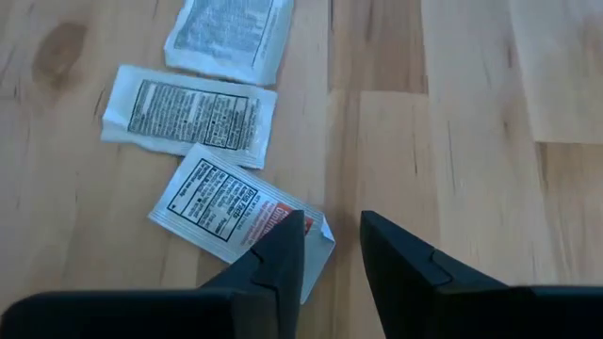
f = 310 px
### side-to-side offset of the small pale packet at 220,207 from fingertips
Left by 4.0 centimetres.

